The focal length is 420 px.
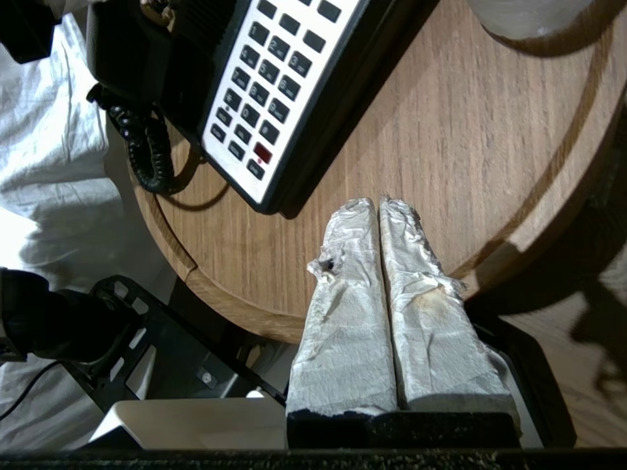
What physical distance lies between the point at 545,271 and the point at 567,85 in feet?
2.056

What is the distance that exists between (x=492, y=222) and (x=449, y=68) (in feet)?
0.310

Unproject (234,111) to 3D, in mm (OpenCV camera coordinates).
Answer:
(-53, -83, 287)

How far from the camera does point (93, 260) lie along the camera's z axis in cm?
65.4

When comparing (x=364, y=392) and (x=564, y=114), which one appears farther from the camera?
(x=564, y=114)

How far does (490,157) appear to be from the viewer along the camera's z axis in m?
0.230

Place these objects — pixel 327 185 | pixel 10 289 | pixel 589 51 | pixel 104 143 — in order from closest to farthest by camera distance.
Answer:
pixel 589 51 < pixel 327 185 < pixel 10 289 < pixel 104 143

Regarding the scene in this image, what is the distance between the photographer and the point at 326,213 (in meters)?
0.291

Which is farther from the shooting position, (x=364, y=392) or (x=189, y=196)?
(x=189, y=196)

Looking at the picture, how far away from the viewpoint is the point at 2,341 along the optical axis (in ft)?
1.480

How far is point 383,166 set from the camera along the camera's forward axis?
0.875 ft

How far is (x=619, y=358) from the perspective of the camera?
0.680 meters

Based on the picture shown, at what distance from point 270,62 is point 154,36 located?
78 mm

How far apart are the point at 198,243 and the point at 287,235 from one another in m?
0.095

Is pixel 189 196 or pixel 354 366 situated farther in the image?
pixel 189 196

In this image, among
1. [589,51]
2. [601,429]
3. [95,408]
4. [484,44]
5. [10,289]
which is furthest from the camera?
[95,408]

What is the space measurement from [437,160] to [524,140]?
49mm

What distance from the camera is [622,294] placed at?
674 mm

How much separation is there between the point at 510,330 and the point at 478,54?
0.686 meters

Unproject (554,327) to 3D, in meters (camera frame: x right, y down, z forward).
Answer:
(0.443, 0.170, 0.738)

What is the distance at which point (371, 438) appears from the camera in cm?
6.3

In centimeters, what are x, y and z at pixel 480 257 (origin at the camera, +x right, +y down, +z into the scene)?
(9.3, 1.3, 22.8)

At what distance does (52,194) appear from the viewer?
1.816ft
